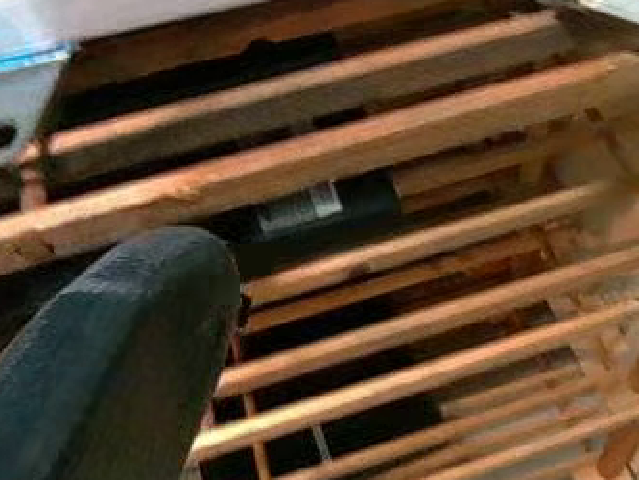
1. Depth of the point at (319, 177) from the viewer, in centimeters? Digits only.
24.1
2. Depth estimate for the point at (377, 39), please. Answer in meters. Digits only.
0.267
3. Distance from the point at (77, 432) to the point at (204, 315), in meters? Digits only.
0.030
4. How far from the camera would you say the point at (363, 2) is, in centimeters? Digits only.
25.0
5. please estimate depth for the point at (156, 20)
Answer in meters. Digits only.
0.239
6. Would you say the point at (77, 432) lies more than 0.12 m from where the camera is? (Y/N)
N.
